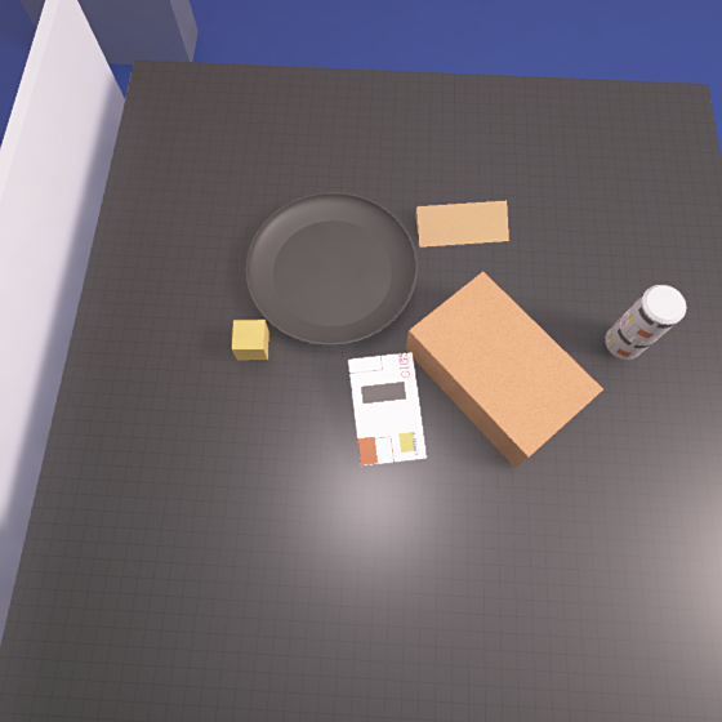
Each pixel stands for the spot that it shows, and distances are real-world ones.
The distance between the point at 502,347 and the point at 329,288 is 26.7 centimeters.
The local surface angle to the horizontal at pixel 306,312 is 0 degrees.
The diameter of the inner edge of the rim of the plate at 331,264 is 24.3 centimeters.
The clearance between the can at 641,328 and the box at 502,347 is 8.2 centimeters.
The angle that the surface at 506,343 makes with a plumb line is 90 degrees.
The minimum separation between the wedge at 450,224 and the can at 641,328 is 19.6 centimeters.
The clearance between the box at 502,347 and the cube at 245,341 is 19.4 centimeters.
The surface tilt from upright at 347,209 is 67 degrees.
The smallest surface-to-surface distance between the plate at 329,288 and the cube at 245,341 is 0.6 centimeters.
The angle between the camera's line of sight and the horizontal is 70 degrees.
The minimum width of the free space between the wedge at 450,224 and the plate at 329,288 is 2.2 centimeters.
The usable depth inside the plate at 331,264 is 2.1 centimeters.
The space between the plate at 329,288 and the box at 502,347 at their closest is 3.7 centimeters.
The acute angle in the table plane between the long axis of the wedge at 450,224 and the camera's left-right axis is 4 degrees.
